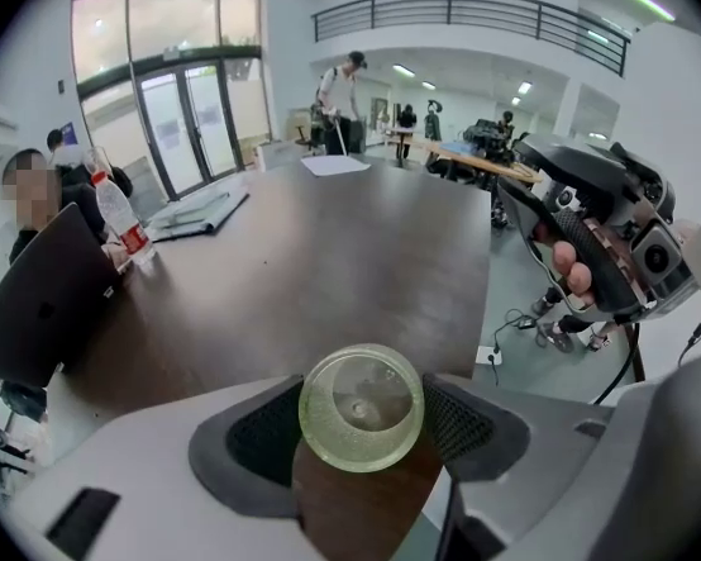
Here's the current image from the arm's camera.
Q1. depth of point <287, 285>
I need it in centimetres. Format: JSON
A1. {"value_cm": 26.3}

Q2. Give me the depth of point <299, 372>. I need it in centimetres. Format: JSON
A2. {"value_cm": 18.1}

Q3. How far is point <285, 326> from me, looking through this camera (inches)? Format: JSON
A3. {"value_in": 8.6}

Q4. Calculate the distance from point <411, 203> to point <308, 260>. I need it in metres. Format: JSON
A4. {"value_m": 0.308}

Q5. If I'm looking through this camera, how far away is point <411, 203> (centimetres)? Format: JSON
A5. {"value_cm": 44.5}

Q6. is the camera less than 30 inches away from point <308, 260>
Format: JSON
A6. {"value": true}

